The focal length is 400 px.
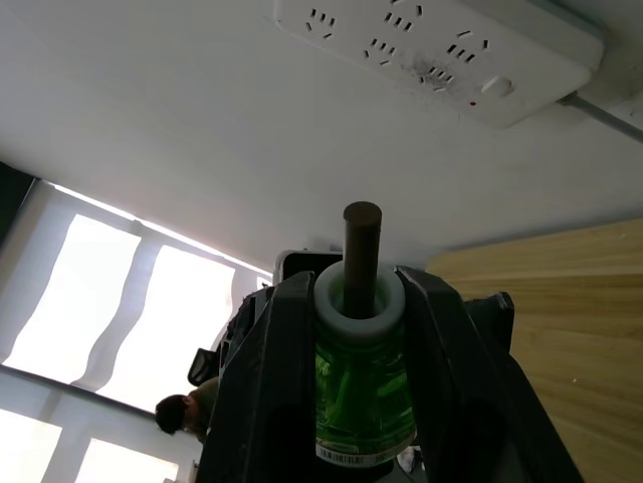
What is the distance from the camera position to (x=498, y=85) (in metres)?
0.24

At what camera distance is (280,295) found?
8.2cm

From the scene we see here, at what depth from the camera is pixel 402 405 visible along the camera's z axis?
0.10 metres

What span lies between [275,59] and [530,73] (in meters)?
0.19

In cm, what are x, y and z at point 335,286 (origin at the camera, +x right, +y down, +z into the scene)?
(0.3, 1.1, 9.1)

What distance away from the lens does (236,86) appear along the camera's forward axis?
1.266ft

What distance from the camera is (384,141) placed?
0.40 m

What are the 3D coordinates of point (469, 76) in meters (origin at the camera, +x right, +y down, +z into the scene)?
(0.091, -0.100, 0.239)

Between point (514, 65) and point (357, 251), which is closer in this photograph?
point (357, 251)

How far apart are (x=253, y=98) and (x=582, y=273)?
371 millimetres

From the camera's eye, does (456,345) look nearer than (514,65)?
Yes

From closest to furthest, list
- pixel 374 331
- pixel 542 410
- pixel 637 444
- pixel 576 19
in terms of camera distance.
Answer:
pixel 542 410
pixel 374 331
pixel 576 19
pixel 637 444

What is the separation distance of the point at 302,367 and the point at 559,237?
44.8 centimetres

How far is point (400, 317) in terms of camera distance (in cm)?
8.6

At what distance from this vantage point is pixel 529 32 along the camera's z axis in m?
0.20

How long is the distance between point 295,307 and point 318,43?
0.738ft

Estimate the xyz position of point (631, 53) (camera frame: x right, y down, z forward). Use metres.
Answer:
(0.172, -0.102, 0.213)

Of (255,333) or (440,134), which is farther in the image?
(440,134)

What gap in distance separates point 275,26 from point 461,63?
136 millimetres

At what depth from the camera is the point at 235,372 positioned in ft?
0.21

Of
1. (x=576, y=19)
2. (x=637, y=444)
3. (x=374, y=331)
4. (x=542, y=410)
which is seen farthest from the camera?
(x=637, y=444)

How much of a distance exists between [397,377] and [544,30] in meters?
0.20

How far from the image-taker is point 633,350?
298 mm
